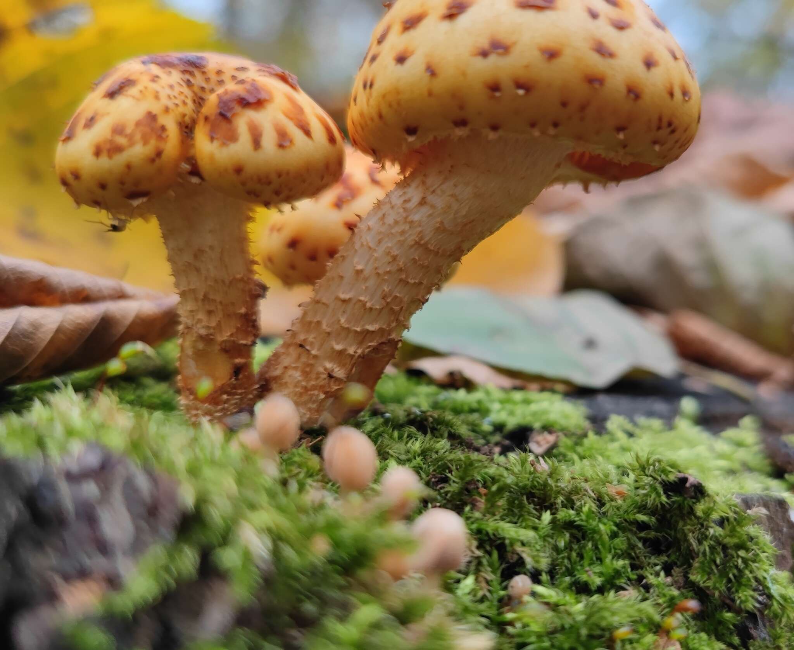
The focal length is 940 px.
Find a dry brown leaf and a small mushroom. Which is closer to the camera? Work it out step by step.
Dry brown leaf: pixel (463, 374), depth ~ 24.8 cm
Small mushroom: pixel (202, 190), depth ~ 17.1 cm
Comparison: 17.1 < 24.8
Closer: small mushroom
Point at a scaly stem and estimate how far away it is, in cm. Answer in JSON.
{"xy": [403, 265], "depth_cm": 17.3}
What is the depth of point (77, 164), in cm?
15.6
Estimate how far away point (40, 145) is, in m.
0.292
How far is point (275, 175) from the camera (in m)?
0.157
